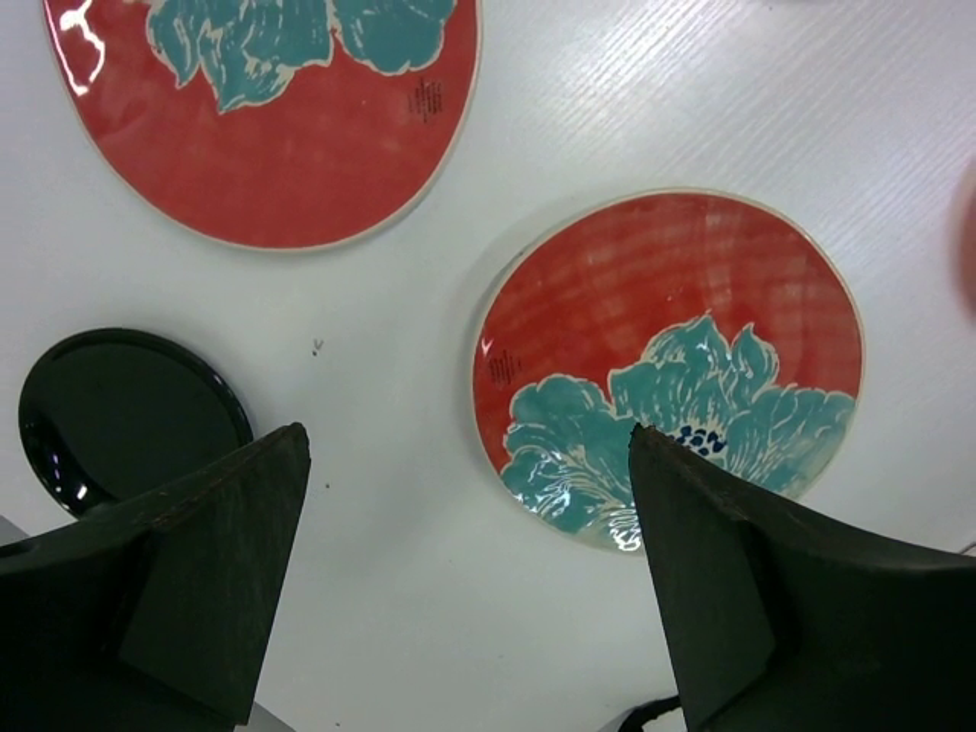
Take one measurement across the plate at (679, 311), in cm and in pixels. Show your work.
Physical span ≈ 21.2 cm
Edges: (477, 427), (851, 301)
Span in the image = √((851 - 477)² + (427 - 301)²) = 395 px
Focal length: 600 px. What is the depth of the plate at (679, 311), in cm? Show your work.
Depth = focal length · physical span / span in the image = 600 · 21.2 / 395 = 32.2 cm
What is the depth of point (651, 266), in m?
0.324
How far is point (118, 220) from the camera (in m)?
0.343
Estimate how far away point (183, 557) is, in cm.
9.0
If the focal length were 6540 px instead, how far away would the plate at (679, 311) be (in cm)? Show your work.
Depth = focal length · physical span / span in the image = 6540 · 21.2 / 395 = 351.0 cm
